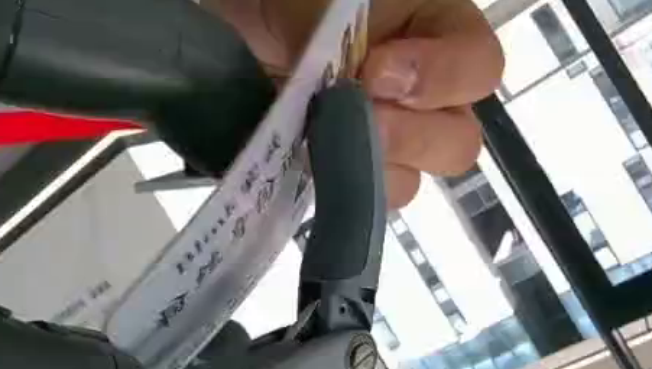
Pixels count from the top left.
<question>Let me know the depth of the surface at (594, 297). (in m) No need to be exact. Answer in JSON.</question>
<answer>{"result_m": 3.4}</answer>
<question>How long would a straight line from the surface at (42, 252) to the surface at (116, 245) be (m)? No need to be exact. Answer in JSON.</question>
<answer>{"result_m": 0.5}</answer>
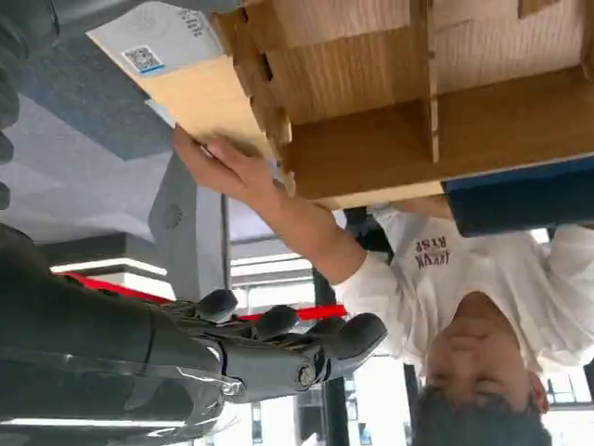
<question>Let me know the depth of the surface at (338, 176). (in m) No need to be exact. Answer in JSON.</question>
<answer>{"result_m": 0.3}</answer>
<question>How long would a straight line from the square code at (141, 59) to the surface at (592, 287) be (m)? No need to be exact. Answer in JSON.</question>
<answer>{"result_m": 0.7}</answer>
